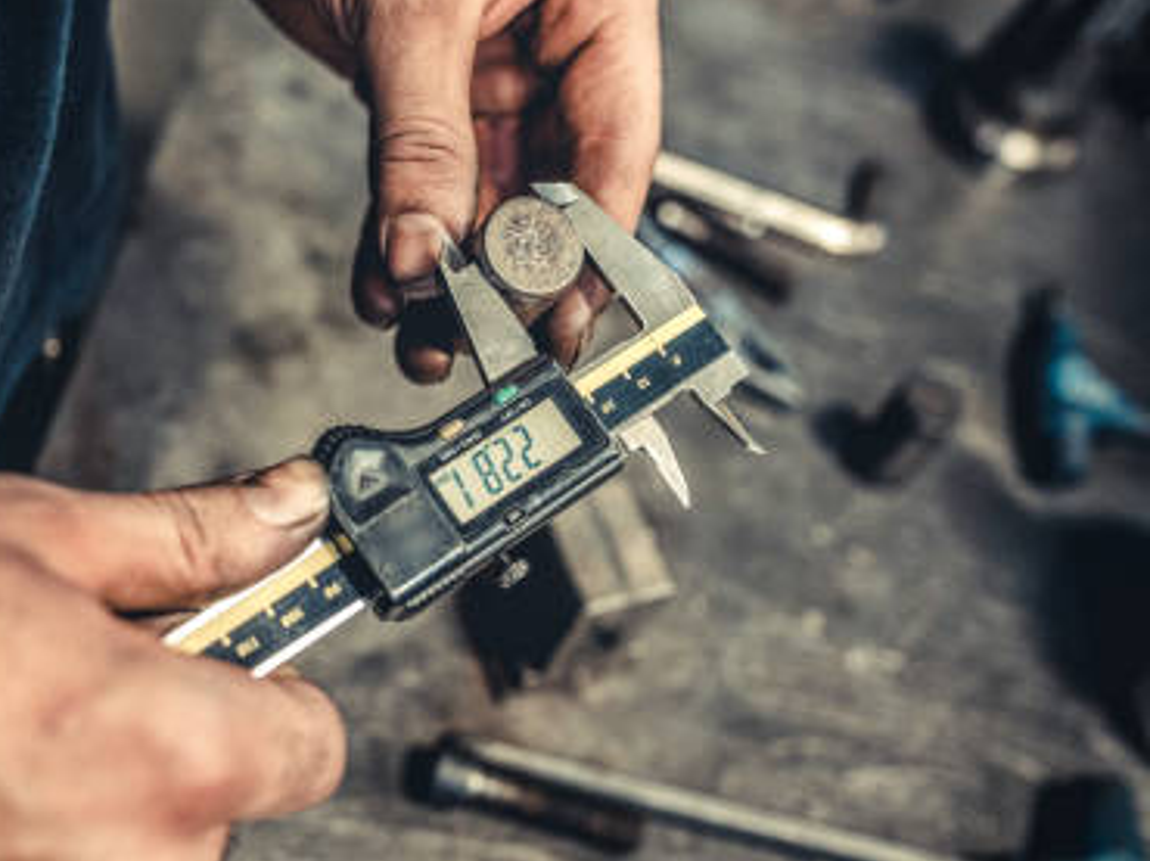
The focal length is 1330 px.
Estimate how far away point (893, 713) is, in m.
0.35
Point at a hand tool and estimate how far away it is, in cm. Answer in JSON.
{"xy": [881, 859], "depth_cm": 32.1}
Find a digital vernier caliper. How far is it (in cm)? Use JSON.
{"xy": [483, 452], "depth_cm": 24.6}
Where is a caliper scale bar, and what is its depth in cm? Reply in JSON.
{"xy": [601, 386], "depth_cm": 25.9}
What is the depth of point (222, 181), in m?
0.40
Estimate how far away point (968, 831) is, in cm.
33.8
